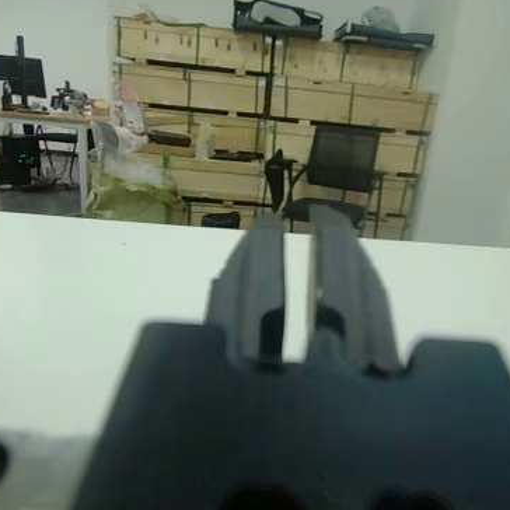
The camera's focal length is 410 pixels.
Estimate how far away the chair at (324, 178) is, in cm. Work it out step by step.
Physical size ≈ 50.8 cm
Edges: (291, 175), (373, 183)
Size in the image = √((373 - 291)² + (183 - 175)²) = 82 px
Depth = focal length × physical size / size in the image = 410 × 50.8 / 82 = 254.0 cm
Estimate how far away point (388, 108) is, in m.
2.651
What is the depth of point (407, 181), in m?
2.755
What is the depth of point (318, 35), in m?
2.538
